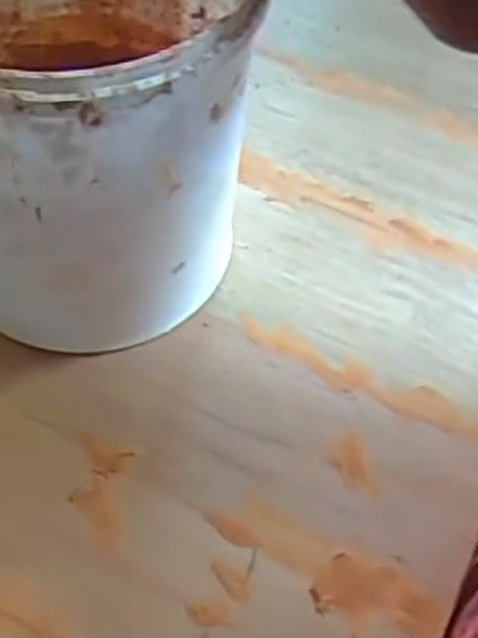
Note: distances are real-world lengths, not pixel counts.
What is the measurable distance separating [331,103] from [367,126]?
32 mm

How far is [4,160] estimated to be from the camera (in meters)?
0.323

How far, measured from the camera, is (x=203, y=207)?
399 mm

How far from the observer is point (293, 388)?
45.3 cm

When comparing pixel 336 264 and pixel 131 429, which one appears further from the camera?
pixel 336 264

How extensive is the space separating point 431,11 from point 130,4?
21.8cm

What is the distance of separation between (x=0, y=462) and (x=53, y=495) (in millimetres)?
35

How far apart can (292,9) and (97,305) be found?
1.021ft

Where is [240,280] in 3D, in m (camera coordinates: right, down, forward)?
(0.000, -0.023, 0.488)

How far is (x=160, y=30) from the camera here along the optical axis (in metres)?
0.461

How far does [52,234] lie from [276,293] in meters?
0.166

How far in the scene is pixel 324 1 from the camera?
0.599 m

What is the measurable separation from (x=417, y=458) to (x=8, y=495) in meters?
0.218

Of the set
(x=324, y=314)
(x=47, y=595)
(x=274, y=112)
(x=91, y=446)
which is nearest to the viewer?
(x=47, y=595)

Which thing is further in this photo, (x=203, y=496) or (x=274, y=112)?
(x=274, y=112)

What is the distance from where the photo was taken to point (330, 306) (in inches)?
19.00

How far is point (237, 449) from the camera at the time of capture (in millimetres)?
432

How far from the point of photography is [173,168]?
35.2 centimetres

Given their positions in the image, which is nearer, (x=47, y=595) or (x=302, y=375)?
(x=47, y=595)

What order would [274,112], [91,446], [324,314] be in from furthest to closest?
[274,112] > [324,314] > [91,446]

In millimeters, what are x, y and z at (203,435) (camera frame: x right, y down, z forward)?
(-19, 63, 433)

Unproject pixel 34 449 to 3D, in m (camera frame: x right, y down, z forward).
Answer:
(-0.109, 0.069, 0.419)

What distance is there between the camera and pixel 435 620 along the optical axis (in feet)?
1.289
